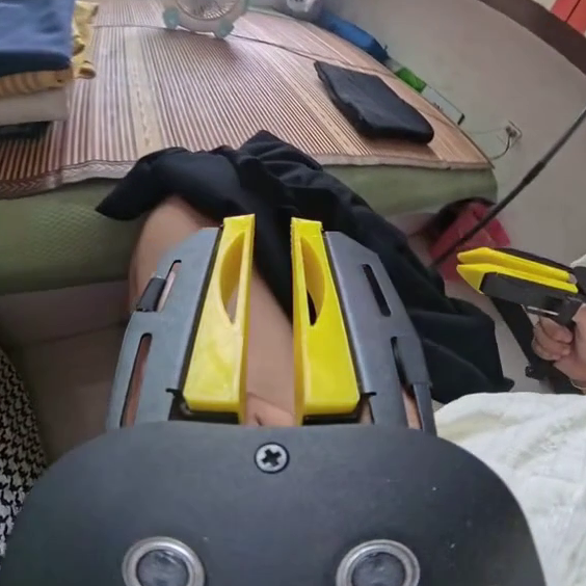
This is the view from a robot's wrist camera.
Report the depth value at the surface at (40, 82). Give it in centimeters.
21.1
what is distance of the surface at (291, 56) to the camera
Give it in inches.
32.3
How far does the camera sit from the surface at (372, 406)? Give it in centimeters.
6.9
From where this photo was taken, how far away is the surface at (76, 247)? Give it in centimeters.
33.1
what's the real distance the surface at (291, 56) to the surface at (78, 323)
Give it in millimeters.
1092
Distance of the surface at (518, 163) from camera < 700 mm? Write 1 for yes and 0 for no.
0
